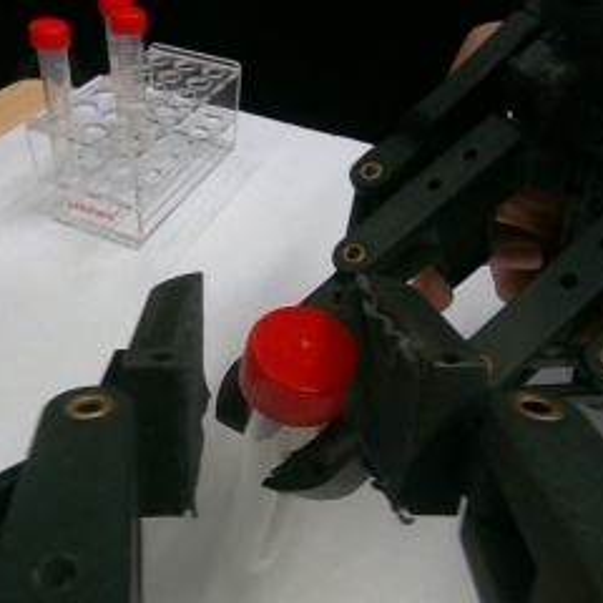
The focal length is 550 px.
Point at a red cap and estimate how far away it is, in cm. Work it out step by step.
Position in the image: (300, 358)
Endpoints: (282, 423), (313, 307)
Apparent size = √((313 − 282)² + (423 − 307)²) = 120 px
True size ≈ 2.3 cm
Depth = focal length × true size ÷ apparent size = 550 × 2.3 ÷ 120 = 10.5 cm
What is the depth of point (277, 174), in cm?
44.3
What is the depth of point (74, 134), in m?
0.337
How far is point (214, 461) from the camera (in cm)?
26.0
